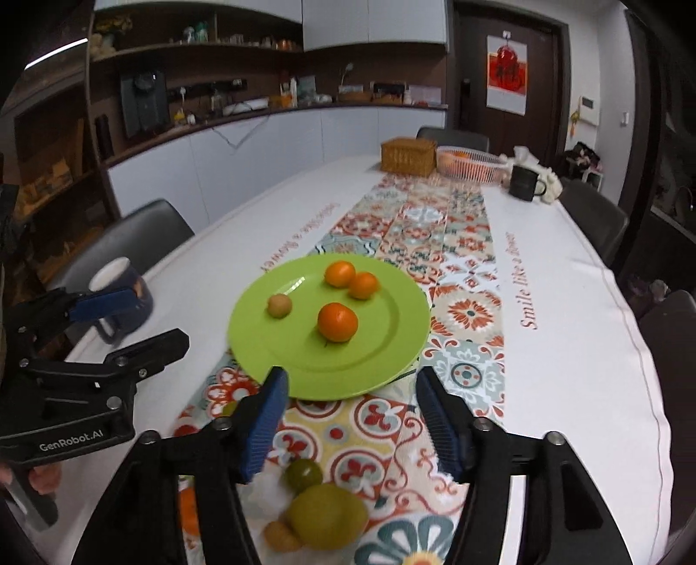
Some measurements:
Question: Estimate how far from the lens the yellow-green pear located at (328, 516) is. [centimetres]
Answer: 11.7 cm

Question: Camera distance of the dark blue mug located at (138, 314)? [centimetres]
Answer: 28.6 cm

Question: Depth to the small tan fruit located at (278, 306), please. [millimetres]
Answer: 287 mm

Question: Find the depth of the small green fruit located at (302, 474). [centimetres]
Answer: 15.4 cm

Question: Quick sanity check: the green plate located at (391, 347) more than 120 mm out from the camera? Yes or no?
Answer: yes

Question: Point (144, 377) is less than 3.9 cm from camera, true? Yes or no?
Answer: no

